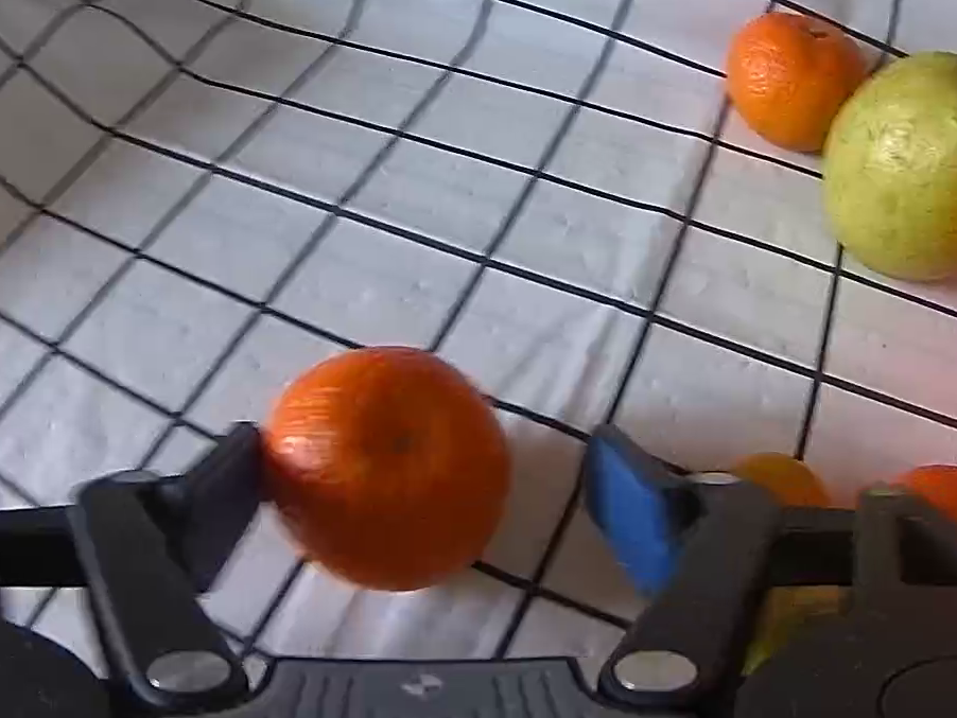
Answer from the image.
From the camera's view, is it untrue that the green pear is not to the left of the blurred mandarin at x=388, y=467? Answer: No.
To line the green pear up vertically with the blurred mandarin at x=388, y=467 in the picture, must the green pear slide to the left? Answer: Yes.
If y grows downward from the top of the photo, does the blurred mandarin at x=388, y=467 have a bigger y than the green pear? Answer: Yes.
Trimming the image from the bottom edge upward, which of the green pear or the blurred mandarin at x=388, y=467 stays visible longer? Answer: The green pear.
